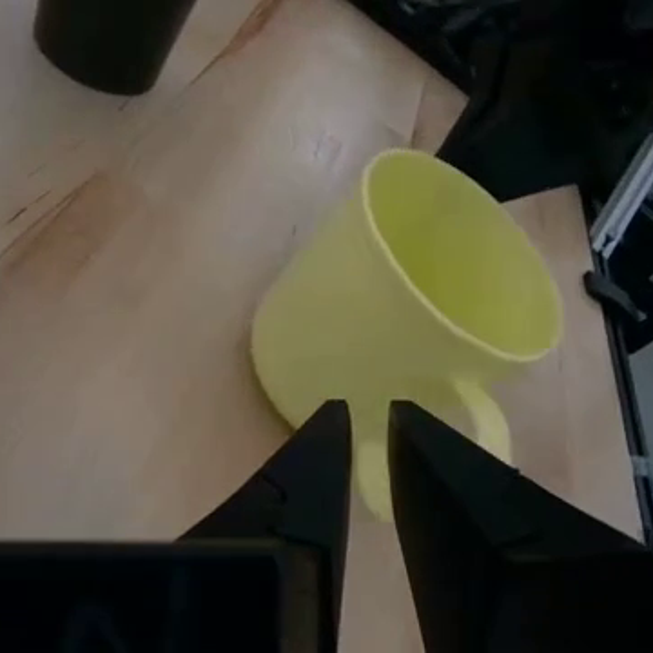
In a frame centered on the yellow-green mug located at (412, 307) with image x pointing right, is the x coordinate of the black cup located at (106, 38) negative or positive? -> negative
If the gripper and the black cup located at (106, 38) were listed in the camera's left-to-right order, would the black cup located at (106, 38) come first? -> yes
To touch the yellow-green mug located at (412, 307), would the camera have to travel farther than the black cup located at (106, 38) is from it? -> no
